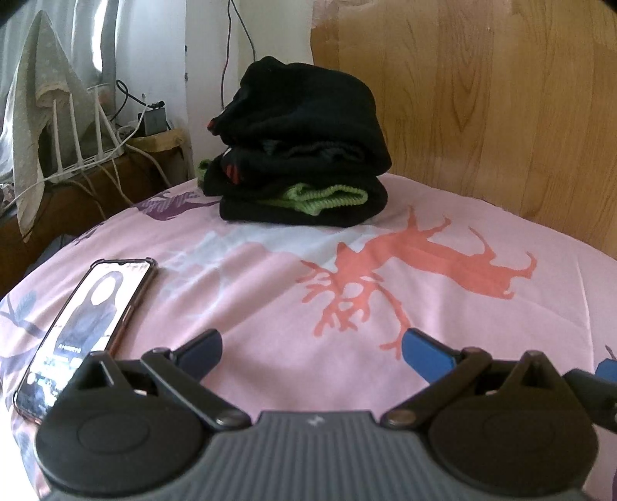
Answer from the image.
The range from the camera to point (505, 243) is 278 mm.
The pink bed sheet at pixel (270, 301) lies at roughly 190 mm from the camera.
The offset in depth of the side table at pixel (89, 185) relative to the phone at pixel (89, 324) is 242 mm.
The depth of the wooden headboard at pixel (482, 96) exceeds that of point (184, 266) by 120 mm.
The z-distance from the camera to point (450, 399) is 64 mm.
Point (428, 308) has a depth from the camera of 189 mm.
Weighing point (204, 46) against point (506, 224) for camera distance, the nearer is point (506, 224).
From the lens, point (453, 210) is about 343 mm away.
